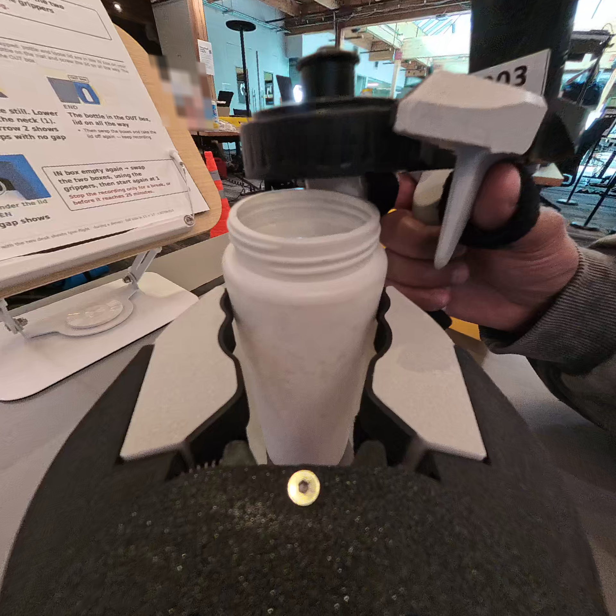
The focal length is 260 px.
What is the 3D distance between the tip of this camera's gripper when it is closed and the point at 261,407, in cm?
7.2

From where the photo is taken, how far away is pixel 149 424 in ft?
0.21

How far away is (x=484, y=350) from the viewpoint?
32.8cm

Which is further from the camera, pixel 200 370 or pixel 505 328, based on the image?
pixel 505 328

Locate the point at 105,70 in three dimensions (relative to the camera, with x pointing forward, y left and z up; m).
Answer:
(0.271, 0.212, 0.249)

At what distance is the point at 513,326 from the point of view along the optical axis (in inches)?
7.30

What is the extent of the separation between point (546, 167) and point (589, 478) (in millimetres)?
1890

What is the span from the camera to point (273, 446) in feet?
0.56

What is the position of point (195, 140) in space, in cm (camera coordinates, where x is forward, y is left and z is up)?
(226.7, 98.4, 147.0)

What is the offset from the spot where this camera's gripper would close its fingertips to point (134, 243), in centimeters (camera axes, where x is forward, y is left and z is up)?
(11.5, 17.2, 5.5)

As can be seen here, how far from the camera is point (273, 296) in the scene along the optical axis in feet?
0.30

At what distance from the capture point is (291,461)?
6.74 inches

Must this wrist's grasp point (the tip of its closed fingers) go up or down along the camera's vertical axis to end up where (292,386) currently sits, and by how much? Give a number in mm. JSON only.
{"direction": "down", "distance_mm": 47}

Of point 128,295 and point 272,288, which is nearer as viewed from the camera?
point 272,288

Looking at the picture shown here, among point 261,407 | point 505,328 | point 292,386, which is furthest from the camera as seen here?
point 505,328

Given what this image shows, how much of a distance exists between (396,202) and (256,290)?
0.12 meters

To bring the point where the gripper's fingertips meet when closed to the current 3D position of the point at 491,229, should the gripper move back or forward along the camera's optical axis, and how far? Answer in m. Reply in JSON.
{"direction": "back", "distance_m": 0.032}

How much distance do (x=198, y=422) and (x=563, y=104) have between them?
0.484 ft

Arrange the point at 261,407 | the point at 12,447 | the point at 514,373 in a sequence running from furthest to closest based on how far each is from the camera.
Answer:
the point at 514,373, the point at 12,447, the point at 261,407

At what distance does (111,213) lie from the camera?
257 millimetres

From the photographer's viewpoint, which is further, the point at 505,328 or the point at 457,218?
the point at 505,328

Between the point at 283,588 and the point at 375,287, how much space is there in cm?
8.5

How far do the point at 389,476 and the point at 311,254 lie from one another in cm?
6.1

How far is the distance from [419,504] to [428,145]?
165 millimetres

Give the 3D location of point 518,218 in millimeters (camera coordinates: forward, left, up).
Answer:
(107, -87, 37)

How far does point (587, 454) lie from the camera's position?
8.90 inches

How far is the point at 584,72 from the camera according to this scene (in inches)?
72.81
